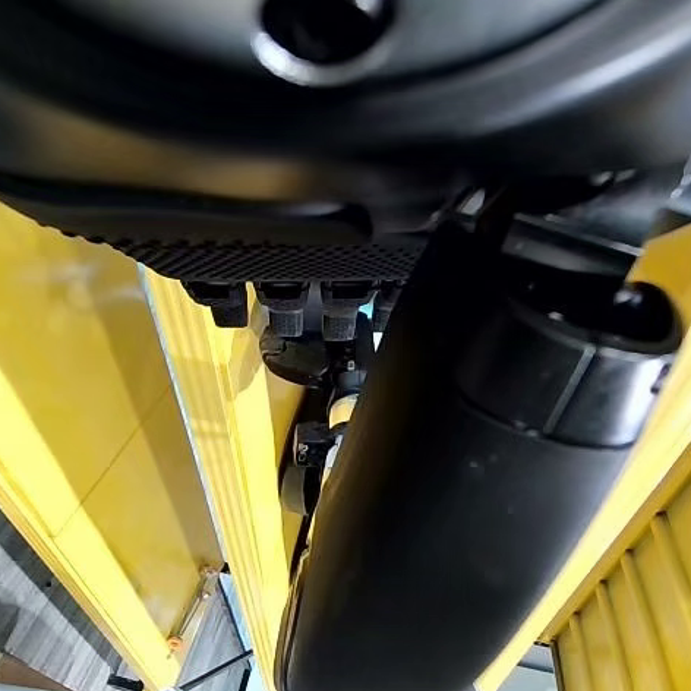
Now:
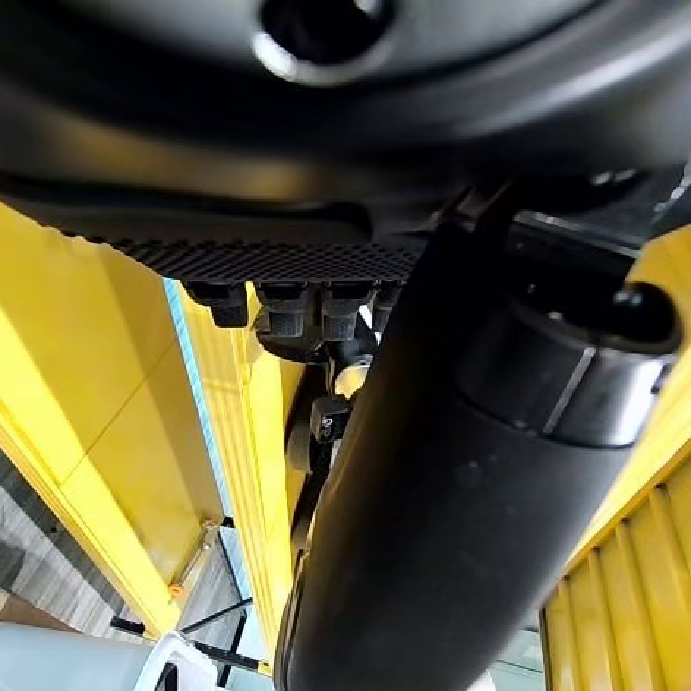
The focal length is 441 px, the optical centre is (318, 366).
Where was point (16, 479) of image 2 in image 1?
[11, 533]
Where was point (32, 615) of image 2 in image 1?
[26, 675]
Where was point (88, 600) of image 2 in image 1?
[84, 658]
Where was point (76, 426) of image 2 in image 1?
[71, 477]
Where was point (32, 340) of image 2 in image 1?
[27, 392]
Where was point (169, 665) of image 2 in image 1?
out of view
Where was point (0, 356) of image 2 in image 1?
out of view
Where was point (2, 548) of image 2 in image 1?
out of view
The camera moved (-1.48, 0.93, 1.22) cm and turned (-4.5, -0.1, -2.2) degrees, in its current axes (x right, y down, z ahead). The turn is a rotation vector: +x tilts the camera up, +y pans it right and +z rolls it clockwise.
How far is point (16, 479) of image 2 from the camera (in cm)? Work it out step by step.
Same point in image 1: (11, 533)
Lens distortion: small
Corrected for the turn = (11, 533) rotated by (4.5, 0.1, 2.2) degrees = (14, 483)
Parallax in y = 483 - 479 = 4 px, too small to triangulate
Depth by eye ≈ 86.9 cm
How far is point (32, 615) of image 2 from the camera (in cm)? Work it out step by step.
Same point in image 1: (26, 675)
Lens distortion: small
Corrected for the turn = (26, 675) rotated by (4.5, 0.1, 2.2) degrees = (31, 615)
Parallax in x = 31 - 32 = -1 px, too small to triangulate
Depth by eye ≈ 69.8 cm
